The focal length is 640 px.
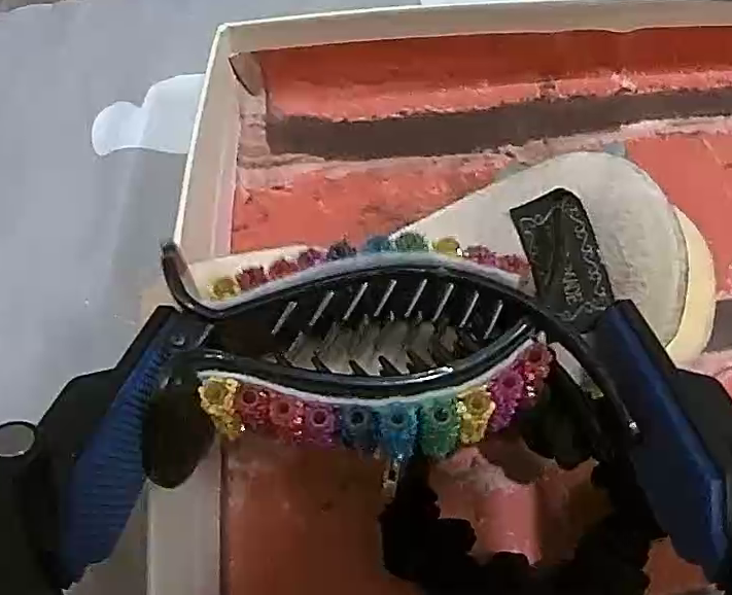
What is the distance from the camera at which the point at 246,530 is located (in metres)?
0.141

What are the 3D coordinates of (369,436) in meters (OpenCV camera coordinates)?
(0.000, 0.023, 0.101)

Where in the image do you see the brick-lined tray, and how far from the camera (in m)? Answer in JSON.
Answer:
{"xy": [204, 153], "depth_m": 0.161}

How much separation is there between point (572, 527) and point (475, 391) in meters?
0.061

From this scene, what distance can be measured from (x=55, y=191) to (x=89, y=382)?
0.126 meters

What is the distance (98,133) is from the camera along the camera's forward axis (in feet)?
0.654

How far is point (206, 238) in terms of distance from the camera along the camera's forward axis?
0.157 m

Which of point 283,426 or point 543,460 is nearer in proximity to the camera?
point 283,426

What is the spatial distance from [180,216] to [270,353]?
0.161 ft

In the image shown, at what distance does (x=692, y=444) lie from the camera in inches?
2.92

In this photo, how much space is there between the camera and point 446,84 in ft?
0.650

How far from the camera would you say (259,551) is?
0.139 metres

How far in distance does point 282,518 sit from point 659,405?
0.301 feet

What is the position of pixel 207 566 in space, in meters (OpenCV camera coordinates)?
(-0.034, 0.061, 0.130)

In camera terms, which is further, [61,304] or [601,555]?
[61,304]

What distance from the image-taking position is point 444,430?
0.100m

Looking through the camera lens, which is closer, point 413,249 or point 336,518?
point 413,249

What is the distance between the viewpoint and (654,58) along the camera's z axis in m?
0.193
